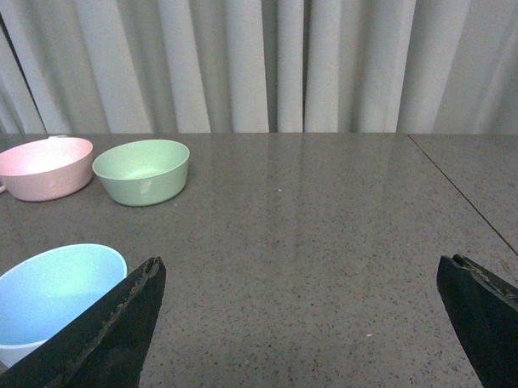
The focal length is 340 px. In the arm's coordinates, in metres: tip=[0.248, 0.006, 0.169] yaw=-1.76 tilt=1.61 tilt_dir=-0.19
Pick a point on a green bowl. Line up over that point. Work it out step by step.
Green bowl: pixel (132, 181)
Spot straight below the gripper: below the picture
Gap right in the picture: about -0.161 m
Gap up in the picture: about 0.263 m
Picture right, in the arm's axes = (cos(yaw), sin(yaw)) = (cos(-1.76), sin(-1.76)) = (-0.188, -0.982)
Picture up, in the arm's axes = (-sin(yaw), cos(yaw)) = (0.982, -0.188)
Move = gap right * picture right + gap up * picture up = -0.161 * (-0.188, -0.982) + 0.263 * (0.982, -0.188) = (0.289, 0.109) m
New position = tip + move = (0.248, 0.006) + (0.289, 0.109) = (0.537, 0.115) m
Distance to move = sqrt(0.289^2 + 0.109^2) = 0.309 m
Lined up to begin with (within 0.02 m)? 0.309 >= 0.02, so no
